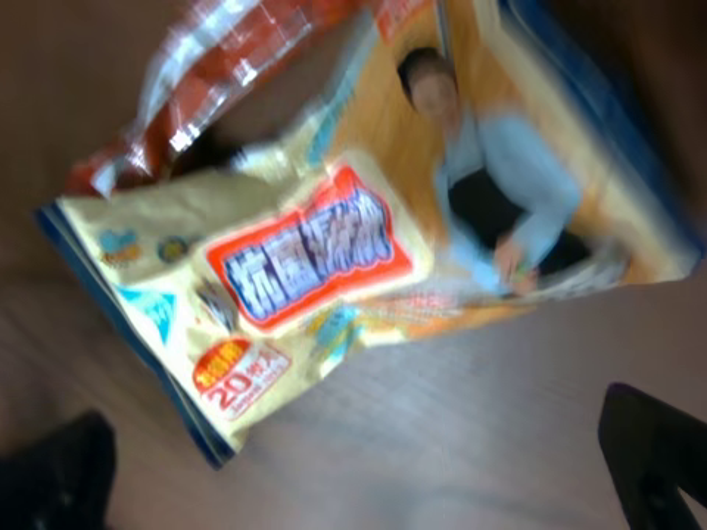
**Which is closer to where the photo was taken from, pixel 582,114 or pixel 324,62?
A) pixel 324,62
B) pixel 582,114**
B

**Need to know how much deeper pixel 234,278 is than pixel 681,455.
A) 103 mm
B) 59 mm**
A

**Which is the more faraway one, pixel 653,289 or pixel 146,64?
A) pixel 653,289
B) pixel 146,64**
B

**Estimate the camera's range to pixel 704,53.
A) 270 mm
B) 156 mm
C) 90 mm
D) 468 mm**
B

